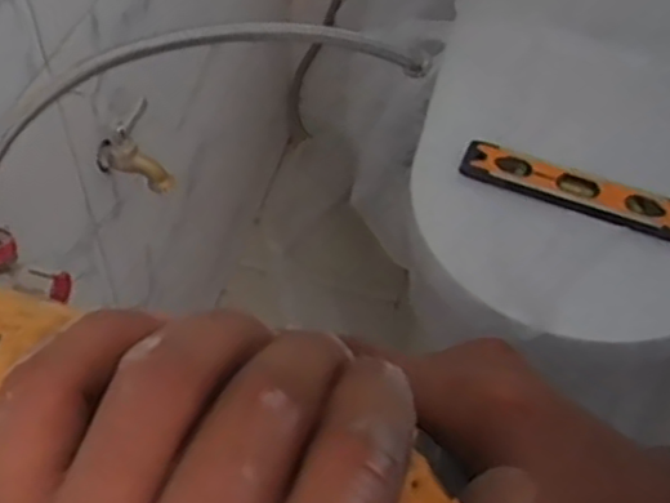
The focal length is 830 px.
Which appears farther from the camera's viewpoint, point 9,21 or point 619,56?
point 619,56

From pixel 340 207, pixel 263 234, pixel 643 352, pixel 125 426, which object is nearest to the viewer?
pixel 125 426

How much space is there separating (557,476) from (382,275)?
0.913 meters

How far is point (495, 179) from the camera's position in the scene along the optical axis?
32.01 inches

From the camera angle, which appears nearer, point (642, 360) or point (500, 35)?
point (642, 360)

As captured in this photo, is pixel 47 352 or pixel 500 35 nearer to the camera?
pixel 47 352

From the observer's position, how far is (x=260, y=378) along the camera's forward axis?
0.168 metres

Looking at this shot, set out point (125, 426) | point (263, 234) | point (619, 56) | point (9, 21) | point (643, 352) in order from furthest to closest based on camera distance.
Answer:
point (263, 234) > point (619, 56) > point (643, 352) > point (9, 21) > point (125, 426)

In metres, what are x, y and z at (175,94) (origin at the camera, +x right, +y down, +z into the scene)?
(-0.170, -0.167, 0.884)

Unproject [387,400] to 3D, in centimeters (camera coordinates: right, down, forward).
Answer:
(1.1, 3.2, 17.7)

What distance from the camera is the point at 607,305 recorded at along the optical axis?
744mm

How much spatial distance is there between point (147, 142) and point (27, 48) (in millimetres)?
292

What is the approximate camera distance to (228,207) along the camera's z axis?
1.169 meters

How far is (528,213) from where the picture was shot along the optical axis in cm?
79.6

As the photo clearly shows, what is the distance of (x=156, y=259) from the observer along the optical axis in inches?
36.61

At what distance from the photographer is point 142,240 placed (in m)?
0.883

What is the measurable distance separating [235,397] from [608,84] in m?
0.790

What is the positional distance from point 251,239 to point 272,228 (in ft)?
0.184

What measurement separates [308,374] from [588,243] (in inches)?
25.59

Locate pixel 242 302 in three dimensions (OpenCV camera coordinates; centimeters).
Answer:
(-13.6, 7.5, 122.2)

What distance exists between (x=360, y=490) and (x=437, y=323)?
26.58 inches

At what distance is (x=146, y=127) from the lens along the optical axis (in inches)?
34.44

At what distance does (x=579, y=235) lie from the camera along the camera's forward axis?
0.781 meters
